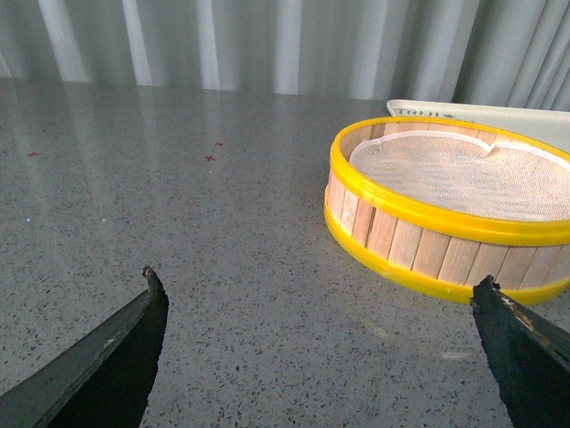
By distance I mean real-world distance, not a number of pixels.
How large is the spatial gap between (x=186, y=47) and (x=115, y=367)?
753 mm

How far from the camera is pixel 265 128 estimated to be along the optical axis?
1.848 ft

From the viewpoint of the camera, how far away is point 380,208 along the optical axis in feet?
0.834

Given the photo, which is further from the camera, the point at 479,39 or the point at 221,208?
the point at 479,39

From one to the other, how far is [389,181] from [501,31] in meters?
0.509

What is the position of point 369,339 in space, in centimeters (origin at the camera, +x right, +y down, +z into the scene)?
(5.1, 7.6, 22.2)

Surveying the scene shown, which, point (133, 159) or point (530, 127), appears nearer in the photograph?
point (133, 159)

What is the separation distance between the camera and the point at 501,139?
0.379m

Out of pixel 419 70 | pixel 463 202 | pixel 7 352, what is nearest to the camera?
pixel 7 352

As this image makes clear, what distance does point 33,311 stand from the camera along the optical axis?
22.9cm

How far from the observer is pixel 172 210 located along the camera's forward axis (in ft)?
1.119

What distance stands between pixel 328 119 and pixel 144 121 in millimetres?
295

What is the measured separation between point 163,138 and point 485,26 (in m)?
0.603

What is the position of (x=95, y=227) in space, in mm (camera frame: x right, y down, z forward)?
(-163, 11, 311)

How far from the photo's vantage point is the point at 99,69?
2.477 ft

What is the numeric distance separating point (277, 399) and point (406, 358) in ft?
0.261

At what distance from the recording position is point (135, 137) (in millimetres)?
501

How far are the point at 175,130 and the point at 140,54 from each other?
0.929 feet

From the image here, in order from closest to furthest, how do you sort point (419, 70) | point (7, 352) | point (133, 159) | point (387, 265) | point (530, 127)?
point (7, 352), point (387, 265), point (133, 159), point (530, 127), point (419, 70)

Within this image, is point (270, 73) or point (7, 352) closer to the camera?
point (7, 352)

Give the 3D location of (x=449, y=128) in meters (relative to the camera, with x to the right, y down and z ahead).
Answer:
(0.180, -0.094, 0.402)

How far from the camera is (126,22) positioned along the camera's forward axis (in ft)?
2.244

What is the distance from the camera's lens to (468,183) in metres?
0.354
